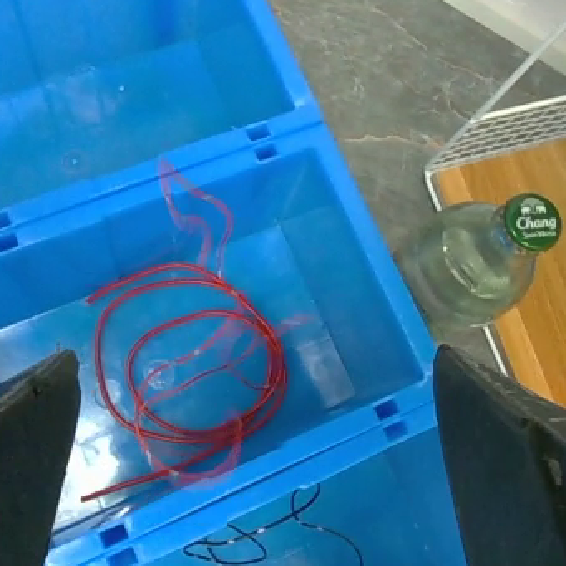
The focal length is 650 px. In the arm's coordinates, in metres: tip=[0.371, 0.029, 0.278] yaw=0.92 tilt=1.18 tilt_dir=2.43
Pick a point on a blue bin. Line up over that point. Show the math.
Blue bin: pixel (15, 83)
Going straight down, the gripper lands at: (196, 446)
Gap right in the picture ≈ -0.126 m
Gap up in the picture ≈ 0.231 m
Picture right, in the arm's axes = (cos(yaw), sin(yaw)) = (cos(0.92), sin(0.92)) = (0.606, 0.796)
Picture up, in the arm's axes = (-sin(yaw), cos(yaw)) = (-0.796, 0.606)
Move = gap right × picture right + gap up × picture up = -0.126 × (0.606, 0.796) + 0.231 × (-0.796, 0.606) = (-0.260, 0.040) m
New position = tip + move = (0.371, 0.029) + (-0.260, 0.040) = (0.111, 0.069) m
Distance to move = √((-0.260)² + 0.040²) = 0.263 m
Lined up to begin with (within 0.02 m)? 0.263 ≥ 0.02, so no
